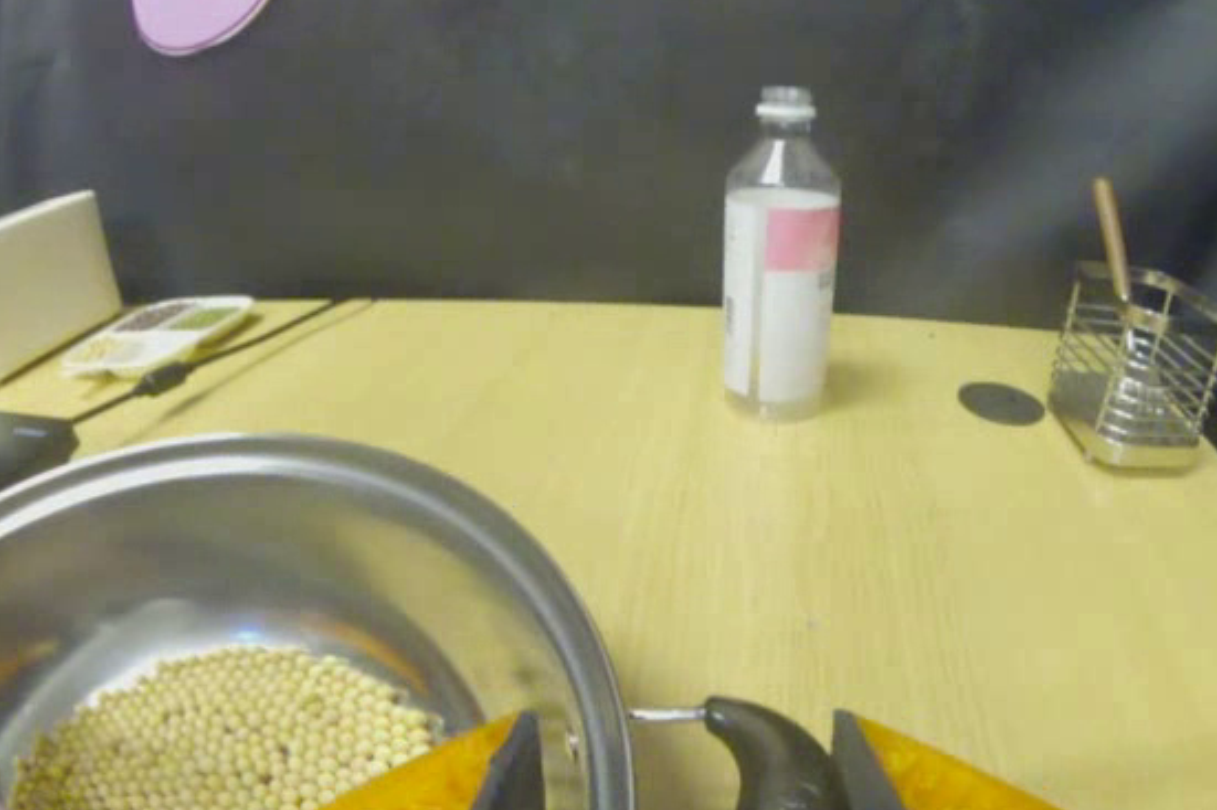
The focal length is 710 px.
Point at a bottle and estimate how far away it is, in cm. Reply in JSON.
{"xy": [782, 184], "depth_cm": 33.3}
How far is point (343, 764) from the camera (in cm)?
17.6
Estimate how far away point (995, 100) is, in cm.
41.6
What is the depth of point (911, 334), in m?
0.507
